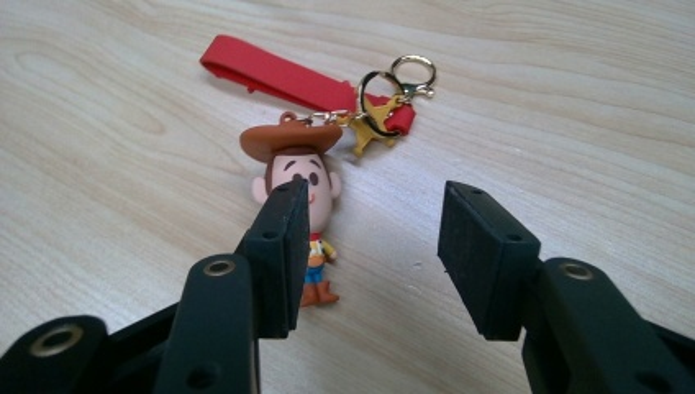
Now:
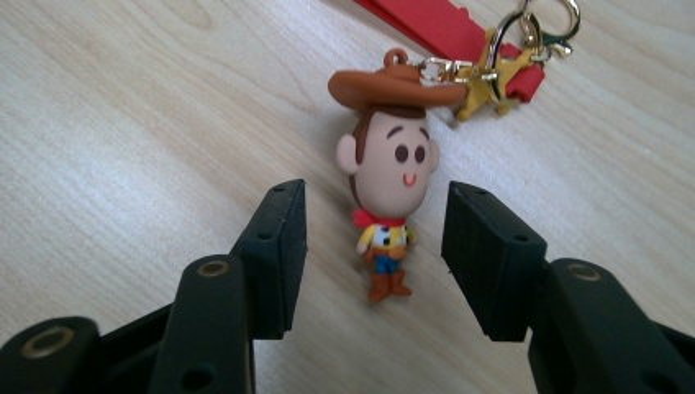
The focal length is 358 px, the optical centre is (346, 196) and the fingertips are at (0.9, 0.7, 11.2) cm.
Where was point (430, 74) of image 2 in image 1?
[316, 124]
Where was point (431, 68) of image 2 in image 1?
[317, 120]
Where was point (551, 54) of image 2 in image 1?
[414, 96]
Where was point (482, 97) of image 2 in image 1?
[367, 135]
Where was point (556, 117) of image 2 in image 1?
[436, 139]
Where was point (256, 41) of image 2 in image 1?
[197, 134]
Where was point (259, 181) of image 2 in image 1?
[206, 232]
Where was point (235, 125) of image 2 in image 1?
[184, 195]
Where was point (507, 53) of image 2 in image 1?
[382, 102]
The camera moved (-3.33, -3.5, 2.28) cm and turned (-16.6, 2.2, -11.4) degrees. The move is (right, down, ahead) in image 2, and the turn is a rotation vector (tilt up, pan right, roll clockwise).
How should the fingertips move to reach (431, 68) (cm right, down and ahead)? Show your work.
In image 1: (317, 120)
Lens distortion: small
Corrected for the turn = (317, 120) rotated by (16.6, -2.2, 11.4) degrees = (328, -5)
Disparity in x = 328 - 431 = -103 px
Pixels from centre = 328 - 346 = -18 px
Depth = (focal length * move right - pixels from centre * move ahead) / disparity = (358 * (-3.33) - (-18) * 2.28) / (-103) = (-1192.14 - (-41.04)) / (-103) = -1151.1 / (-103) = 11.2 cm
Right of the camera = (x - centre x) * depth / focal length = (431 - 346) * 11.2 / 358 = 2.7 cm
Down from the camera = (y - centre y) * depth / focal length = (68 - 196) * 11.2 / 358 = -4.0 cm
From the fingertips = (right, down, depth) - fingertips = (2.7, -4.0, 11.2) - (0.9, 0.7, 11.2) = (1.8, -4.7, 0.0) cm
Would closing now pinch that exact spot? no
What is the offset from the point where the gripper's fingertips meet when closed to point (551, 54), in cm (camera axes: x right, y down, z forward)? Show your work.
In image 1: (414, 96)
Lens distortion: small
Corrected for the turn = (414, 96) rotated by (16.6, -2.2, 11.4) degrees = (439, -10)
Disparity in x = 439 - 551 = -112 px
Pixels from centre = 439 - 346 = 93 px
Depth = (focal length * move right - pixels from centre * move ahead) / disparity = (358 * (-3.33) - 93 * 2.28) / (-112) = (-1192.14 - 212.04) / (-112) = -1404.18 / (-112) = 12.5 cm
Right of the camera = (x - centre x) * depth / focal length = (551 - 346) * 12.5 / 358 = 7.2 cm
Down from the camera = (y - centre y) * depth / focal length = (54 - 196) * 12.5 / 358 = -5.0 cm
From the fingertips = (right, down, depth) - fingertips = (7.2, -5.0, 12.5) - (0.9, 0.7, 11.2) = (6.3, -5.7, 1.3) cm
Would closing now pinch that exact spot? no
